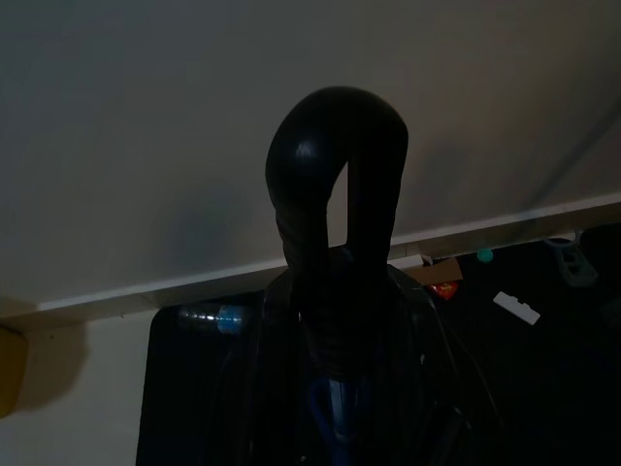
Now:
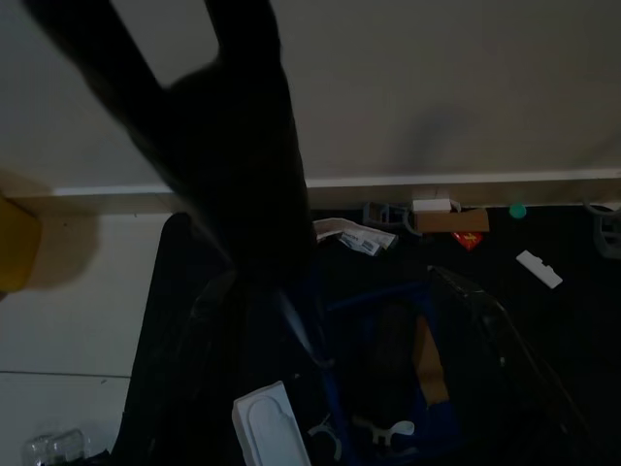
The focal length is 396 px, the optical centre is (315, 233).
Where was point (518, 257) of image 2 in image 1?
[495, 299]
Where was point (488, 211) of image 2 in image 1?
[458, 259]
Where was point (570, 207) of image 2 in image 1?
[531, 243]
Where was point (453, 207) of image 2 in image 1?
[425, 261]
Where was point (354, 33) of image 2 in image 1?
hidden
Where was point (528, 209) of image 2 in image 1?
[494, 251]
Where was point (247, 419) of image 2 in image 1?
out of view
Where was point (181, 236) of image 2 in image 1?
[170, 330]
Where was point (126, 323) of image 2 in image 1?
[123, 431]
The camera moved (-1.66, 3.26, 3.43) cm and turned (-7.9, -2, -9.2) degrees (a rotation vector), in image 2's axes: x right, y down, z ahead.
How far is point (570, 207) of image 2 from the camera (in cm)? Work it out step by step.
In image 1: (531, 243)
Lens distortion: small
Without the rotation = (531, 243) rotated by (7.9, 2, 9.2) degrees = (549, 224)
Parallax in x = 549 - 570 = -21 px
Pixels from centre = 549 - 315 = 234 px
Depth = (focal length × move right - pixels from centre × move ahead) / parallax = (396 × (-1.66) - 234 × 3.43) / (-21) = (-657.36 - 802.62) / (-21) = -1459.98 / (-21) = 69.5 cm
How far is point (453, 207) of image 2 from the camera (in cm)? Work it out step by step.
In image 1: (425, 261)
Lens distortion: small
Without the rotation = (425, 261) rotated by (7.9, 2, 9.2) degrees = (438, 225)
Parallax in y = 225 - 207 = 18 px
Pixels from centre = 225 - 233 = -8 px
Depth = (focal length × move down - pixels from centre × move ahead) / parallax = (396 × 3.26 - (-8) × 3.43) / 18 = (1290.96 - (-27.44)) / 18 = 1318.4 / 18 = 73.2 cm
